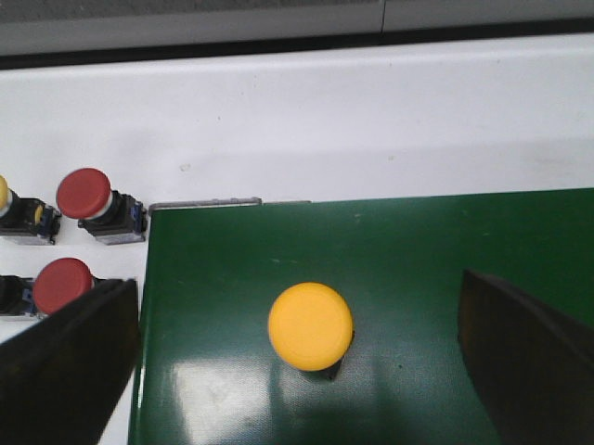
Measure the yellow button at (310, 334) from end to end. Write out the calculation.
Actual size: about 4.1 cm
Opposite edges: (310, 283), (310, 370)
Apparent size = 370 - 283 = 87 px
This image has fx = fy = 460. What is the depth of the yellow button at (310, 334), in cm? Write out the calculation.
Distance from the camera = focal length * actual size / apparent size = 460 * 4.1 / 87 = 21.7 cm
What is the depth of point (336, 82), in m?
0.424
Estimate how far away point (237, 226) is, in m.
0.304
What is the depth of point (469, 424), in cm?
25.0
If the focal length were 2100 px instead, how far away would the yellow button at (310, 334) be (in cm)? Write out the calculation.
Distance from the camera = focal length * actual size / apparent size = 2100 * 4.1 / 87 = 99.0 cm
